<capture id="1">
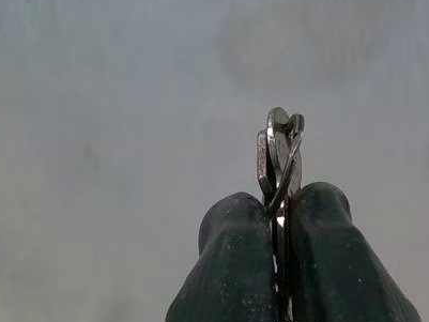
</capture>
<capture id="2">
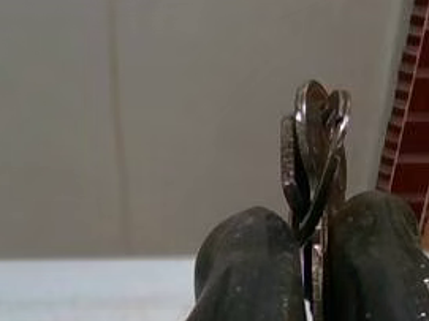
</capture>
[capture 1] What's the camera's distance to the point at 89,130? 0.255 m.
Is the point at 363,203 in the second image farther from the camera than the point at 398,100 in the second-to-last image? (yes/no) No.
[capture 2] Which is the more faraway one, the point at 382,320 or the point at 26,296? The point at 26,296.
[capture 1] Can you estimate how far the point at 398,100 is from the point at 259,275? 0.126 m.
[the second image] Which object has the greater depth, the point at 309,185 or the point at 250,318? The point at 309,185.
